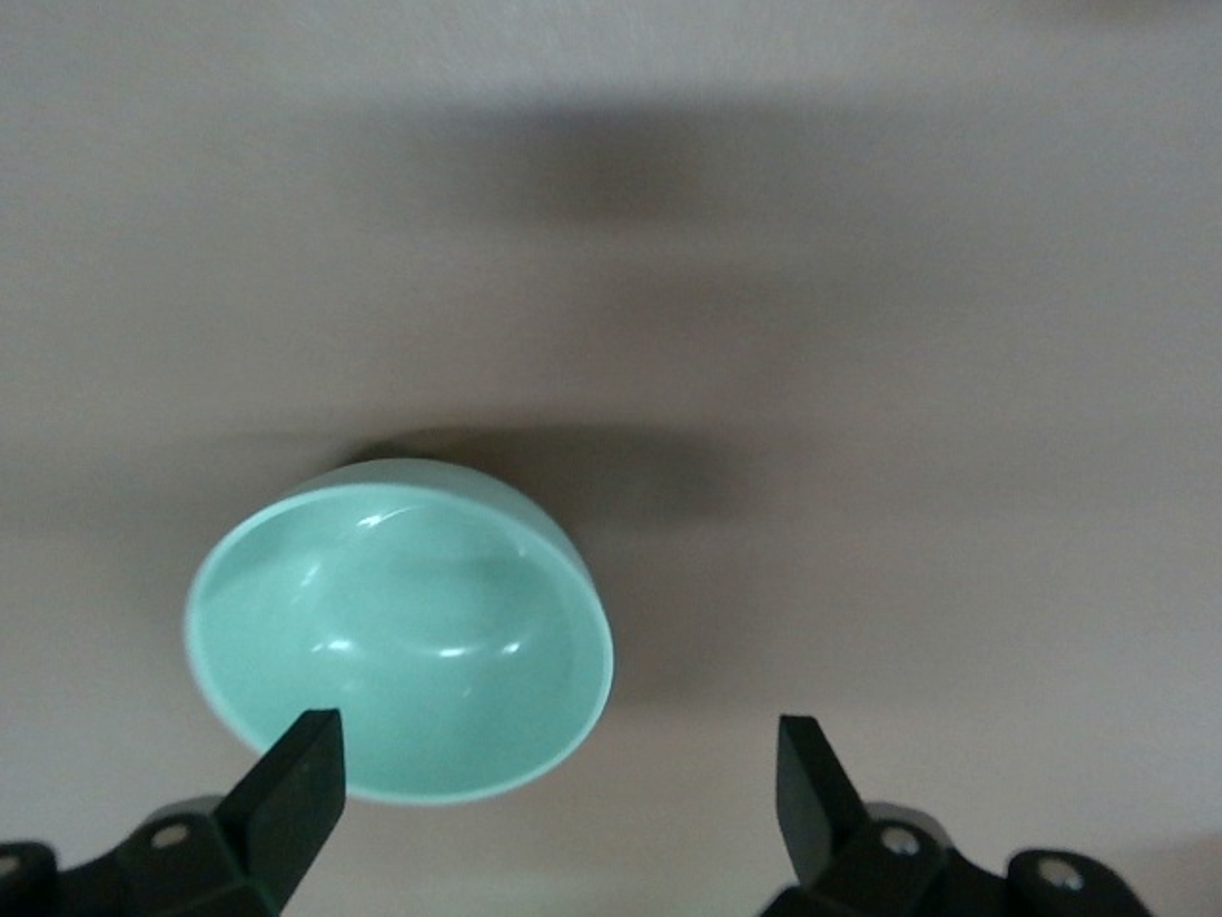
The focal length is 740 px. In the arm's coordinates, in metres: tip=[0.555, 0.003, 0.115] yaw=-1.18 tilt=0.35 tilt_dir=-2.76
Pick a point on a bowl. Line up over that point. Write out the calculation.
Bowl: at (405, 593)
Spot straight below the gripper: (578, 554)
Error right in the picture ≈ -0.069 m
Error up in the picture ≈ -0.045 m
Picture right, in the arm's axes = (cos(yaw), sin(yaw)) = (cos(-1.18), sin(-1.18)) = (0.381, -0.925)
Picture up, in the arm's axes = (-sin(yaw), cos(yaw)) = (0.925, 0.381)
Move = error right × picture right + error up × picture up = -0.069 × (0.381, -0.925) + (-0.045) × (0.925, 0.381) = (-0.068, 0.047) m
Target = tip + move = (0.555, 0.003) + (-0.068, 0.047) = (0.487, 0.050) m
Distance to move = √((-0.068)² + 0.047²) = 0.083 m
Lined up before the move (within 0.02 m)? 0.083 ≥ 0.02, so no
